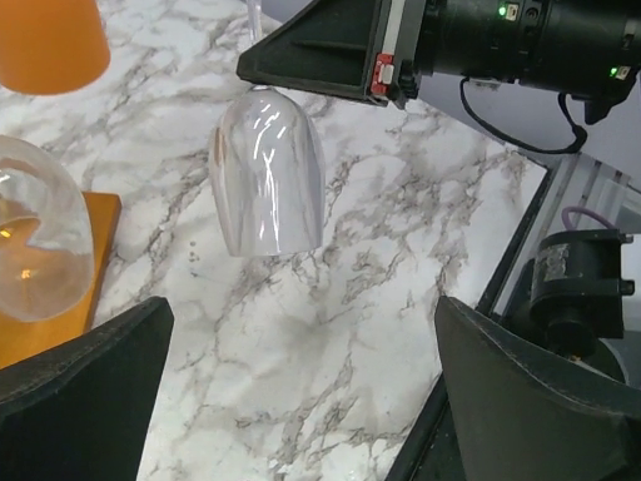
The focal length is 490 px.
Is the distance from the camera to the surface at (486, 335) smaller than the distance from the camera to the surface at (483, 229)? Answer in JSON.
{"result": true}
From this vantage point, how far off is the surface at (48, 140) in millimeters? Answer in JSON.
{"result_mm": 544}
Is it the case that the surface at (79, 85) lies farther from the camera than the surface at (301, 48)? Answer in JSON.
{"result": true}
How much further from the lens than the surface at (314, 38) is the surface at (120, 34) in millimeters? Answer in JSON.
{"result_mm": 386}
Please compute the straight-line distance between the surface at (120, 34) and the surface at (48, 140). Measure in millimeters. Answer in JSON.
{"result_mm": 207}
